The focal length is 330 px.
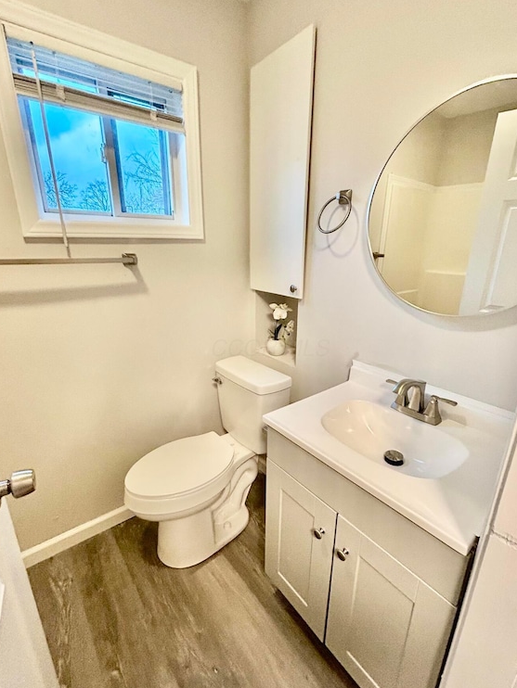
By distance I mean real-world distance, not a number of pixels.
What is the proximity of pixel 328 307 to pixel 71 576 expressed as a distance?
1628mm

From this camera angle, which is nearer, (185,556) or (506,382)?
(506,382)

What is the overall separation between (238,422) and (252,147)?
137 cm

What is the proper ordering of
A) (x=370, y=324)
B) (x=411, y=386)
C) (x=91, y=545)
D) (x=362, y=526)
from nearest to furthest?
(x=362, y=526), (x=411, y=386), (x=370, y=324), (x=91, y=545)

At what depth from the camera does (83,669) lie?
1124 mm

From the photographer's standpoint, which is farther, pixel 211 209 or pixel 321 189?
pixel 211 209

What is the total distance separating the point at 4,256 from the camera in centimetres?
120

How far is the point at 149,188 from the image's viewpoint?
154 centimetres

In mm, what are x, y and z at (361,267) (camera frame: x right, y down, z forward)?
(406, -299, 1263)

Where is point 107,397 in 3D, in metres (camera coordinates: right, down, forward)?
(-0.69, 0.25, 1.53)

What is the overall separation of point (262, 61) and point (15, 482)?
5.92 feet

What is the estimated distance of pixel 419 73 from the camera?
3.27ft

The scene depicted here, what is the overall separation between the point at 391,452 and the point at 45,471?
56.1 inches

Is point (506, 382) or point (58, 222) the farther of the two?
point (58, 222)

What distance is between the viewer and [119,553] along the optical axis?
1.56 meters

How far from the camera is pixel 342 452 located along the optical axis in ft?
2.96

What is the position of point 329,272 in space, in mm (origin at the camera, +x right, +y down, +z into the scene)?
(309, -307, 1387)

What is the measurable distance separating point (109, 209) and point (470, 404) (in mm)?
1596

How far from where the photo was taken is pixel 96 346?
1454 millimetres

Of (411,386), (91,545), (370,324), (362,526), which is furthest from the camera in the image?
(91,545)

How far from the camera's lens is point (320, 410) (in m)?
1.12

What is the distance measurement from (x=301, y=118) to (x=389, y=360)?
1.05 m

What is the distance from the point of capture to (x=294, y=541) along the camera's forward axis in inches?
44.4
